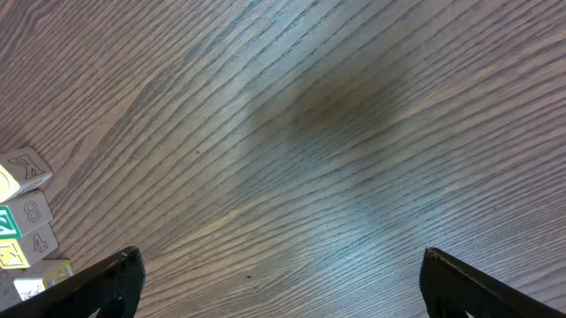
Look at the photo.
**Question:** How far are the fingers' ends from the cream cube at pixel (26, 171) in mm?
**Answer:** 250

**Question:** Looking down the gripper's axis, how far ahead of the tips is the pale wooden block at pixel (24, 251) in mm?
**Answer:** 117

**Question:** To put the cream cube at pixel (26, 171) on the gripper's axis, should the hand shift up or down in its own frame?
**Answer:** down

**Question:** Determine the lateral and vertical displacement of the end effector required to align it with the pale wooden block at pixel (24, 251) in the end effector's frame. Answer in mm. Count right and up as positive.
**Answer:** [-223, -105]

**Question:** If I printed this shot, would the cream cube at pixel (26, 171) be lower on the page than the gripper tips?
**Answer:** no

